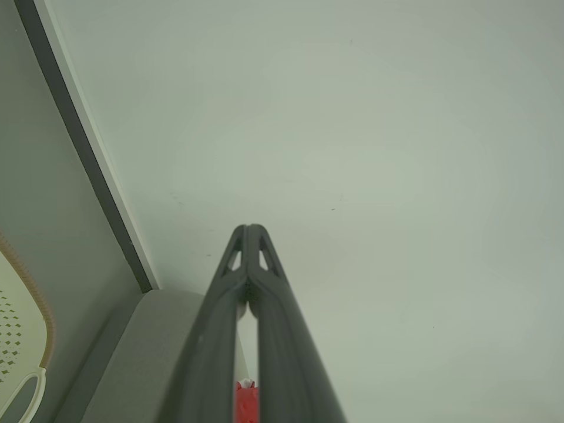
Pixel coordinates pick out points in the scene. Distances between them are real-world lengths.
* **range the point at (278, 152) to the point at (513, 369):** 111.8 centimetres.
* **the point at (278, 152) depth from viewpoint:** 61.4 centimetres.
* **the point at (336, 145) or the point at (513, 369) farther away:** The point at (513, 369).
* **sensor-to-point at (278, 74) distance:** 52.5 centimetres.
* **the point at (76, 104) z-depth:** 52.6 centimetres.
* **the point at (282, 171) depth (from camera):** 64.1 centimetres.
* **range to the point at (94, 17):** 44.8 centimetres.
